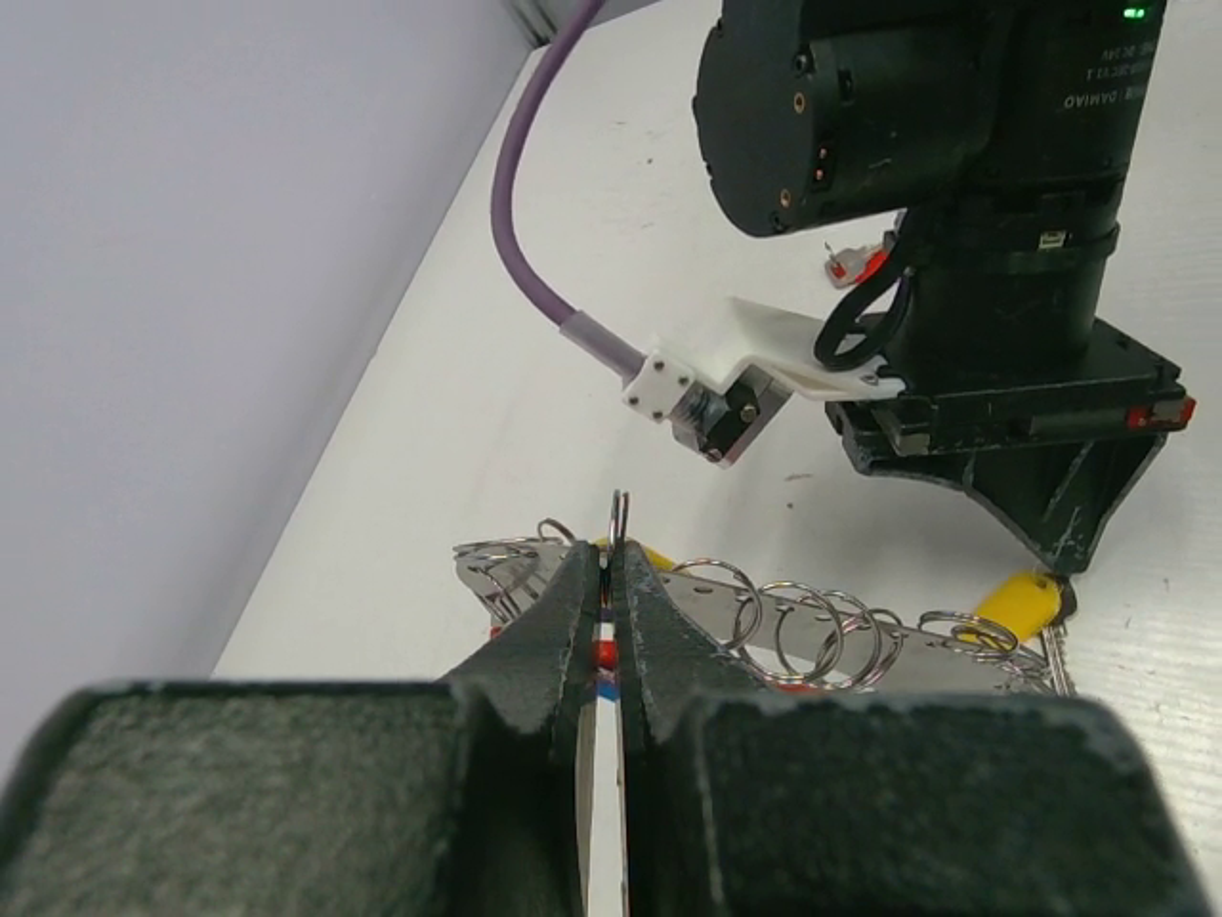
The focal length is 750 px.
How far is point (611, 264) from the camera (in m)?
0.57
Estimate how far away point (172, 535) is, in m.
0.62
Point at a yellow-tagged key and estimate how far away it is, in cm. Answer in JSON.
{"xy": [1024, 606], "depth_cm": 29.7}
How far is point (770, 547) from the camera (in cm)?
38.8
